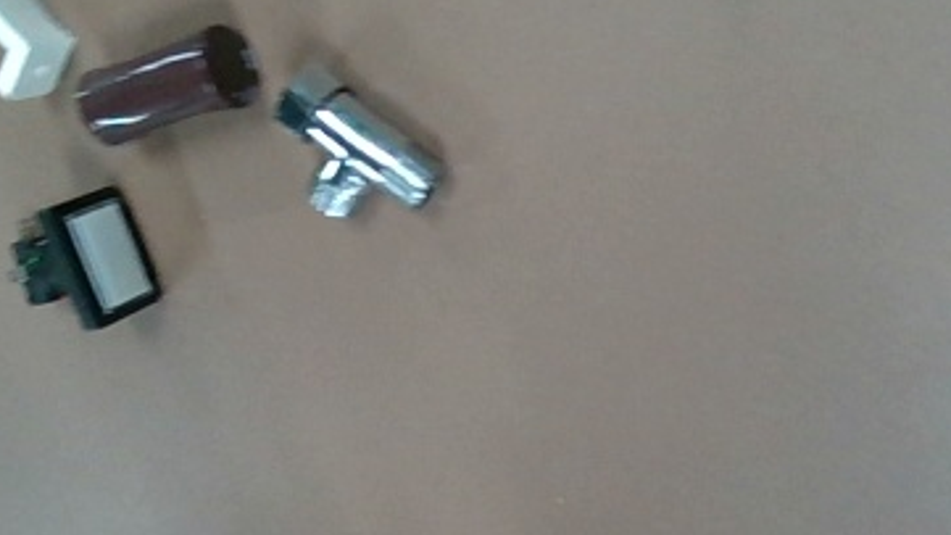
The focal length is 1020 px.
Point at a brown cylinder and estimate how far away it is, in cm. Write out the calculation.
Position in the image: (159, 83)
Edge pixels: (80, 115), (253, 58)
Size in pixels = sqrt((253 - 80)**2 + (115 - 58)**2) = 182 px
Physical size ~ 6.6 cm
Depth = focal length * physical size / size in pixels = 1020 * 6.6 / 182 = 37.0 cm
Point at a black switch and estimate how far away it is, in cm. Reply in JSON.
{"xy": [93, 262], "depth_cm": 39.6}
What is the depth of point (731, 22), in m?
0.299
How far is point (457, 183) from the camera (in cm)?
35.2
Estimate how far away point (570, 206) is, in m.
0.340
